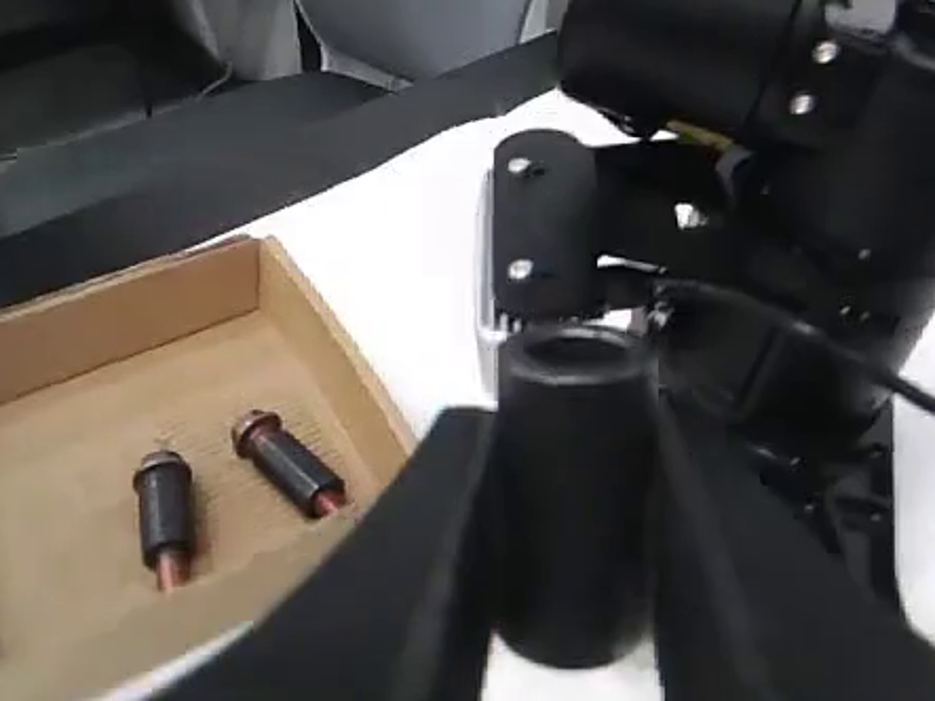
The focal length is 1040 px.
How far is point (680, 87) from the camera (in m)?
0.237
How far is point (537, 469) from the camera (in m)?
0.105
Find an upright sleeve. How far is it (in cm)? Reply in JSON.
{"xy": [570, 545], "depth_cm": 10.6}
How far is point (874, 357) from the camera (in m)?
0.250
